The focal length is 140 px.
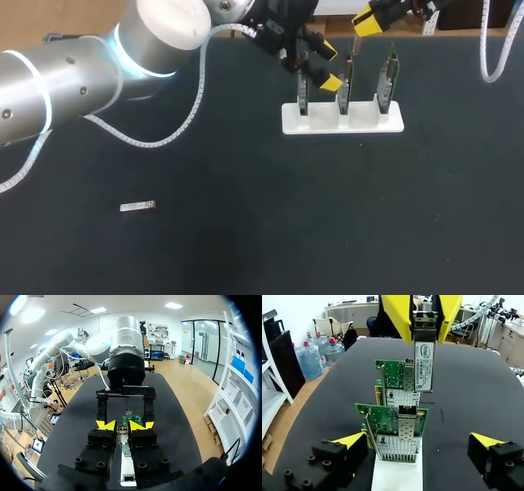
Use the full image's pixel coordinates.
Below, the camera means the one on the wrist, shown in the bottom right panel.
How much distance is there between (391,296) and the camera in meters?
0.094

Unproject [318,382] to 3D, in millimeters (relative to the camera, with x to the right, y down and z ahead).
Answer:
(-951, -116, 1583)

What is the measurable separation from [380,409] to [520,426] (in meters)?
0.359

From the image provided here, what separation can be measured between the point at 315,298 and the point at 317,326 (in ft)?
2.109

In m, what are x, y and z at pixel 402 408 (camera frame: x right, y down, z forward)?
(0.008, 0.014, 0.120)

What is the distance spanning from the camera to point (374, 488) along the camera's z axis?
0.186 metres

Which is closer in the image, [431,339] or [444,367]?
[431,339]

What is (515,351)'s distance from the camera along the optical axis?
125.4 centimetres

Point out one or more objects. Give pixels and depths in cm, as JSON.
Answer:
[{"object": "optical module", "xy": [423, 361], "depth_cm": 10.2}]

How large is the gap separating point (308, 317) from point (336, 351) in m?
1.176

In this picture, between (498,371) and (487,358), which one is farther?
(487,358)

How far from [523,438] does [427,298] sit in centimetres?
261.2

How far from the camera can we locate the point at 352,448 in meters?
0.087

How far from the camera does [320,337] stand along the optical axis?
5.498 ft

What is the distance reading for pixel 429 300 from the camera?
2.002 m

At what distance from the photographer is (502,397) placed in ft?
1.059

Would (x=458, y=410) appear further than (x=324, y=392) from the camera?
No

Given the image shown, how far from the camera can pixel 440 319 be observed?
0.088 m
